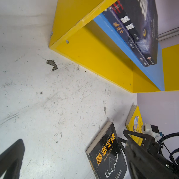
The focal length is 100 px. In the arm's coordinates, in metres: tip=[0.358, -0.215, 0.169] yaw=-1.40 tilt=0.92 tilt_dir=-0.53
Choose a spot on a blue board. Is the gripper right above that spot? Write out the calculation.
Blue board: at (153, 74)
Where the gripper would land: (27, 126)
Gap right in the image ~ 0.367 m
Gap up in the image ~ 0.145 m
Image right, in the arm's axes = (cos(yaw), sin(yaw)) = (cos(-1.40), sin(-1.40)) = (0.170, -0.985)
Image up, in the arm's axes = (-sin(yaw), cos(yaw)) = (0.985, 0.170)
Move = gap right * image right + gap up * image up = 0.367 * (0.170, -0.985) + 0.145 * (0.985, 0.170) = (0.205, -0.337) m
New position = tip + move = (0.358, -0.215) + (0.205, -0.337) = (0.563, -0.552) m
Length of the move = sqrt(0.205**2 + (-0.337)**2) = 0.394 m
Lined up (within 0.02 m)? 0.394 >= 0.02, so no
